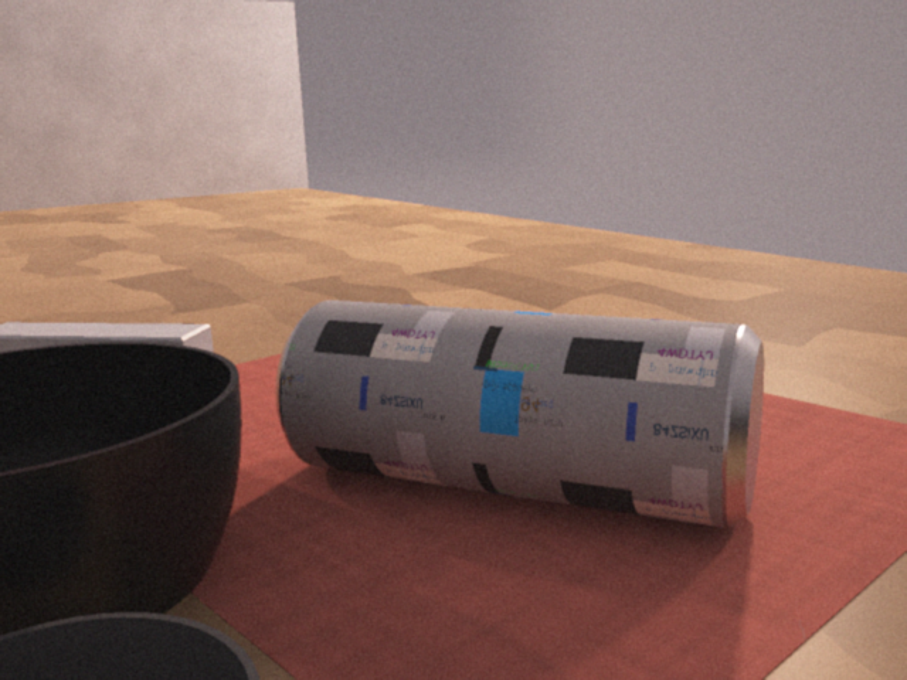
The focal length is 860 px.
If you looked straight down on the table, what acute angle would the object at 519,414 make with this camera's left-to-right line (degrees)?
24°

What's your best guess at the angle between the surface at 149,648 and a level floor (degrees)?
88°

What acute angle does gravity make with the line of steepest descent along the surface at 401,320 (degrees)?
70°

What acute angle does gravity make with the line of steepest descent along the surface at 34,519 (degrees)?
4°

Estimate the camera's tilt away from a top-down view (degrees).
75°

